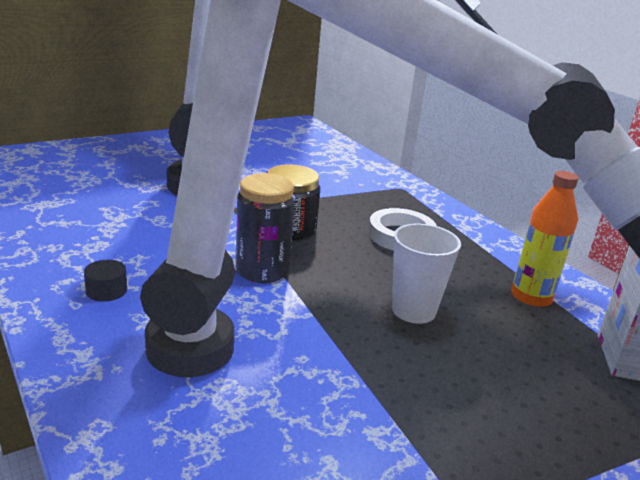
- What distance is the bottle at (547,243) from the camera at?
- It's about 843 millimetres away.
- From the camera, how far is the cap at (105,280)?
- About 793 millimetres from the camera.
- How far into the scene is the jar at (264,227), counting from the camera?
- Close to 829 millimetres.
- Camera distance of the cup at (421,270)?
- Depth: 777 millimetres.
